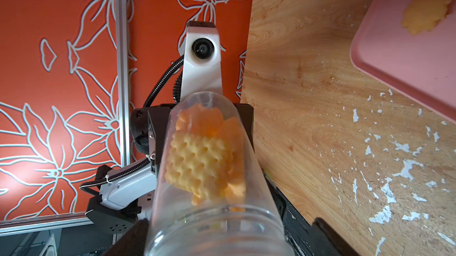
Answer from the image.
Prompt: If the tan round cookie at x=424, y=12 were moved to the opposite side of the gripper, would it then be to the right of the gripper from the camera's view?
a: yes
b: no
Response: b

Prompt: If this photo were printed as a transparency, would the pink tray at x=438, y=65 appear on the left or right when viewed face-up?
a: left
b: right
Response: b

